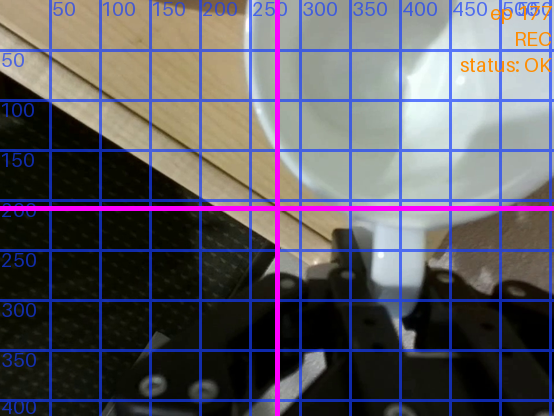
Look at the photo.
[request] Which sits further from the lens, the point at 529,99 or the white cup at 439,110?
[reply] the white cup at 439,110
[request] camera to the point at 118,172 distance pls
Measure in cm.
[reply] 88.8 cm
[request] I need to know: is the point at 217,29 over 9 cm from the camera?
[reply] yes
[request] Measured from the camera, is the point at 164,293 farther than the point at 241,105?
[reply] yes
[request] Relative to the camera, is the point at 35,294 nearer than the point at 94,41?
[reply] no
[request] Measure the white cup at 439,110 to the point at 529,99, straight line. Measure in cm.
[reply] 2.9 cm
